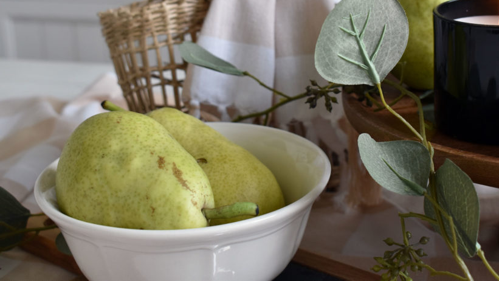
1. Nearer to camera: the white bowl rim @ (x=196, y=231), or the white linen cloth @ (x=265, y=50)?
white bowl rim
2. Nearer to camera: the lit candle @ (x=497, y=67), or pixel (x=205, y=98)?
lit candle @ (x=497, y=67)
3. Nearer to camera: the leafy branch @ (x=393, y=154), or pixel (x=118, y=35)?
leafy branch @ (x=393, y=154)
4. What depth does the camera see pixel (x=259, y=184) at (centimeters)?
52.1
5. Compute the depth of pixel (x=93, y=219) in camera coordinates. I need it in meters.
0.473
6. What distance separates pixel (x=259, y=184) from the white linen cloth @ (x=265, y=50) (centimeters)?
23.5
